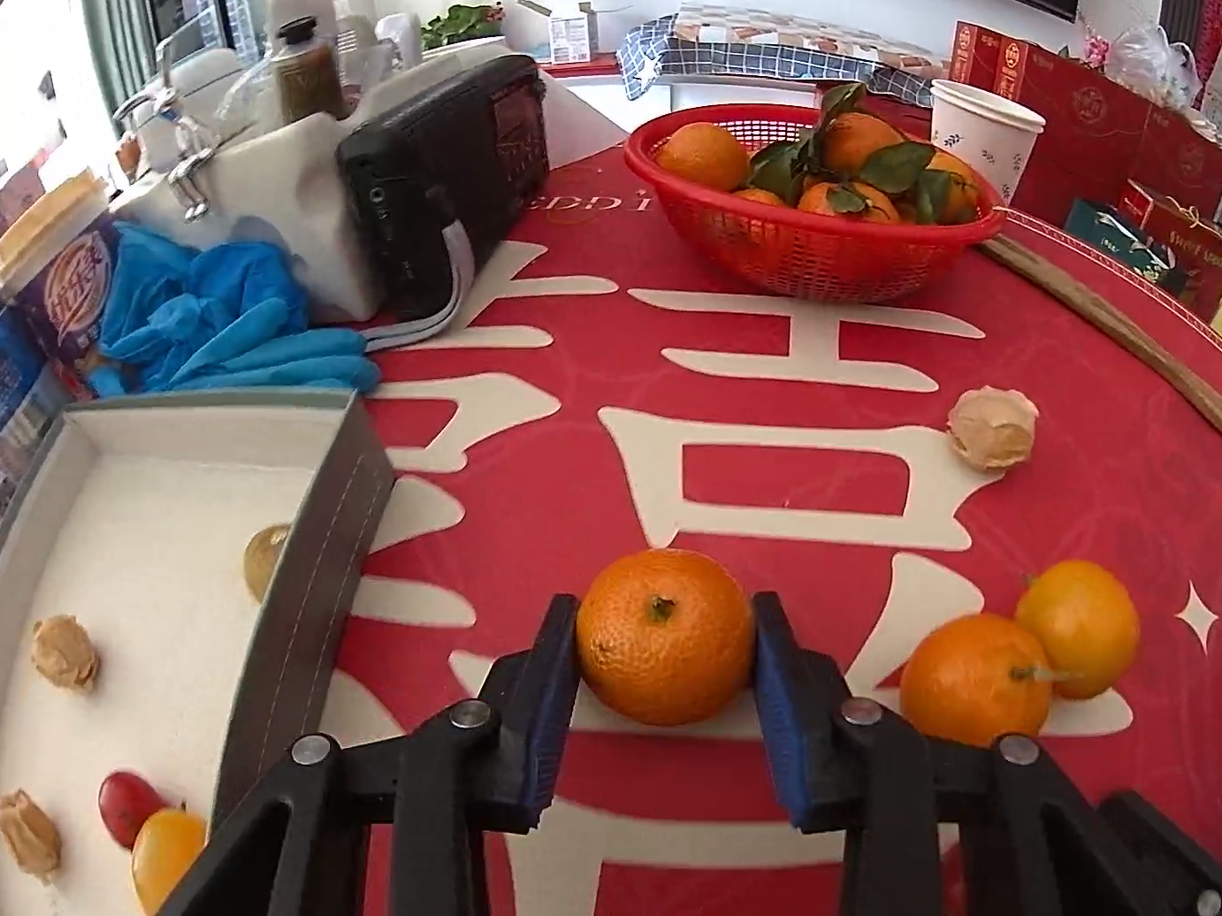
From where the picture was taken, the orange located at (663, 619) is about 9.8 centimeters away.
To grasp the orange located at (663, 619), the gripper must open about 3.5 centimeters.
